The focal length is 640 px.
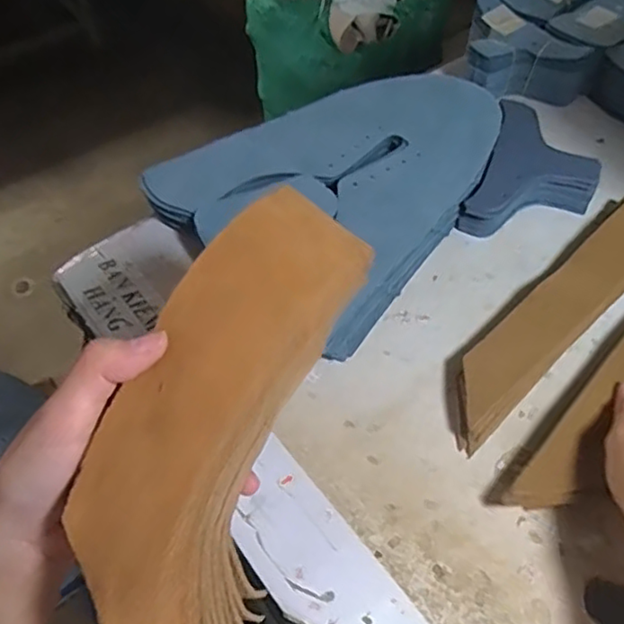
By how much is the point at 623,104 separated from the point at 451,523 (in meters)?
0.42

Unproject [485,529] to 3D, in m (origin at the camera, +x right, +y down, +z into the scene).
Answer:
(0.101, 0.126, 0.372)

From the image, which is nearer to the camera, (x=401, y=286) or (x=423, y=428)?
(x=423, y=428)

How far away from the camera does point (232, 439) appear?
0.23m

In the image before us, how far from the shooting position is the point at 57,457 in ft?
0.80

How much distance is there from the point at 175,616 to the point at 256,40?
3.803ft

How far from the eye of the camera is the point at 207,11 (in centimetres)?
222.3

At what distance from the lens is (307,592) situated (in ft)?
1.15

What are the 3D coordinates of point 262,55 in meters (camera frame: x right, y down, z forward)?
(-0.095, -0.488, 1.212)

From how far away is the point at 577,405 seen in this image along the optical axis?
1.292ft

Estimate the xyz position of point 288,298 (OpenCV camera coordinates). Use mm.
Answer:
(-10, -5, 260)

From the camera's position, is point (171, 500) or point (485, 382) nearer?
point (171, 500)

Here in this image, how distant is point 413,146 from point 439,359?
19.5 centimetres

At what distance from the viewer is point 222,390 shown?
0.763 feet

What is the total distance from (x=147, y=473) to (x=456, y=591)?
209 millimetres

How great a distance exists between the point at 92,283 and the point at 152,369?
267mm

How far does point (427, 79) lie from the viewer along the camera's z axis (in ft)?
1.88

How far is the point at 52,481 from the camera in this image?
24.6 centimetres

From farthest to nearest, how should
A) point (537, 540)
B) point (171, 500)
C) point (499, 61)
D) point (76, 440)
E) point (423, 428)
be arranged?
1. point (499, 61)
2. point (423, 428)
3. point (537, 540)
4. point (76, 440)
5. point (171, 500)

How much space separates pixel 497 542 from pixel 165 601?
0.716ft

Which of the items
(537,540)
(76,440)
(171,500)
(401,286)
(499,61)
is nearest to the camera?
(171,500)

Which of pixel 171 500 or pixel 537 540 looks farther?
pixel 537 540

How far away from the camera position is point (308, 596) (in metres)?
0.35
